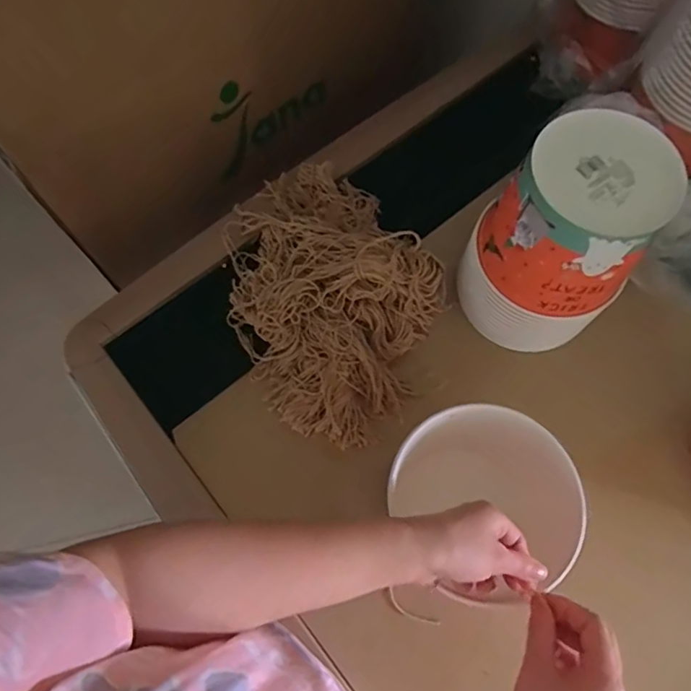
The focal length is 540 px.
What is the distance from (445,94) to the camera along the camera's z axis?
0.76m

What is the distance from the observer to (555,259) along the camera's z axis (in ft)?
1.55

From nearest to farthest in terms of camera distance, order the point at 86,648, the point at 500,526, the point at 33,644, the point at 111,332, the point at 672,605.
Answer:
the point at 33,644 < the point at 86,648 < the point at 500,526 < the point at 672,605 < the point at 111,332

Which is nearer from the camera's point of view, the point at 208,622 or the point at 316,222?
the point at 208,622

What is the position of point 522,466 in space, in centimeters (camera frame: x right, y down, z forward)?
(15.1, 10.3, 45.9)

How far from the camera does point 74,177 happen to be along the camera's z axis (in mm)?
689

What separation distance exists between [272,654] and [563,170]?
0.44 meters

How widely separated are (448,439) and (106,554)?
280 mm

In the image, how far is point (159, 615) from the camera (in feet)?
1.12

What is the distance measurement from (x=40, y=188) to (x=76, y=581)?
1.760 ft

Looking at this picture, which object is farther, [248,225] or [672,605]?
[248,225]

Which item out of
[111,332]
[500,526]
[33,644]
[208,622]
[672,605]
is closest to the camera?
[33,644]

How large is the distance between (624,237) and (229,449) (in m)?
0.45

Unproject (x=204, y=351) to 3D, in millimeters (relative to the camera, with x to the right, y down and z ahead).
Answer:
(-185, 8, 705)

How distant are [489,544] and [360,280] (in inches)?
11.63

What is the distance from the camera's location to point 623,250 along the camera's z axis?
44.4 centimetres

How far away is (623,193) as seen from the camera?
45.2cm

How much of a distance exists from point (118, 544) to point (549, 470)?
339mm

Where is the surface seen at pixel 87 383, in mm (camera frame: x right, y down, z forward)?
(-308, 45, 642)

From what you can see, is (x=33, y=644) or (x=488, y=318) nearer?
(x=33, y=644)

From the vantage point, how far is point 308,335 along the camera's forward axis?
60.2cm

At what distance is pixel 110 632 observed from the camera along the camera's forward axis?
0.30 m

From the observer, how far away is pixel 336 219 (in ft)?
2.07
